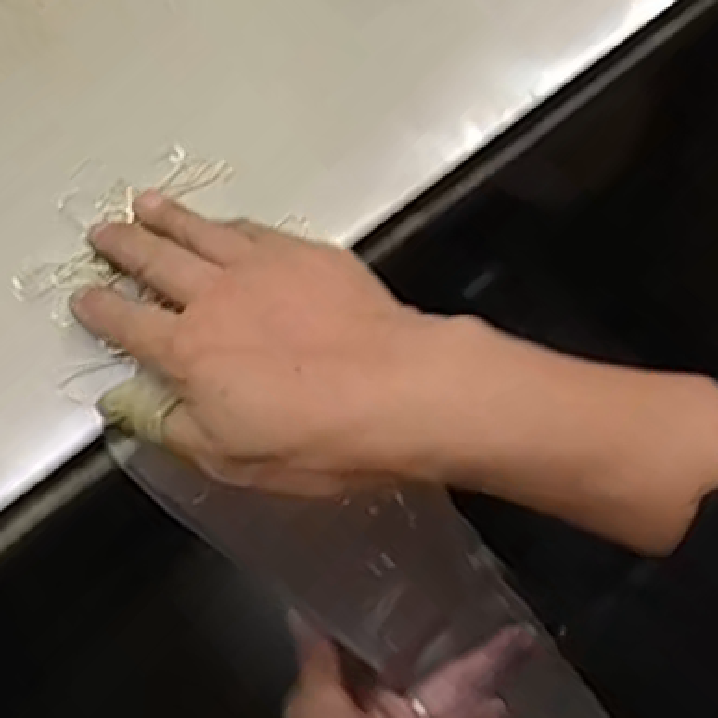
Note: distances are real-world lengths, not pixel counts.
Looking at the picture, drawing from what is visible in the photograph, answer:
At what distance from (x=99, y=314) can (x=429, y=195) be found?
5.51 inches

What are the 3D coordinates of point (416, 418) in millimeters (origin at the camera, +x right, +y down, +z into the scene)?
(18, 17, 329)

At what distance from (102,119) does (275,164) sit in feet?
0.278

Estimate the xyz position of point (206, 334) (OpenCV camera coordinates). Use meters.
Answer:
(-0.049, -0.009, 0.348)

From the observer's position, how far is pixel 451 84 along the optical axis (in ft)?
1.445

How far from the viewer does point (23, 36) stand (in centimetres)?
47.5

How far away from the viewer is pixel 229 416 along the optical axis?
345mm

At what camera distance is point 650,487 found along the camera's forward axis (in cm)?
33.3

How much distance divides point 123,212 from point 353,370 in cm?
15.0

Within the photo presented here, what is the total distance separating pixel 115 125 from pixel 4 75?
0.064 m

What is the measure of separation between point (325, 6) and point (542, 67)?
10.3cm

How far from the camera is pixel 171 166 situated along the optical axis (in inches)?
17.28

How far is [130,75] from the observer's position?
46.4cm

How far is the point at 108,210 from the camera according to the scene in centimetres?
43.3

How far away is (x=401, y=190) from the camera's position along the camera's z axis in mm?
432

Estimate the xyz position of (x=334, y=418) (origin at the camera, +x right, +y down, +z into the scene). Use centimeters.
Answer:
(-0.7, 1.7, 33.3)

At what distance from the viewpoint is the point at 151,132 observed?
0.449 metres
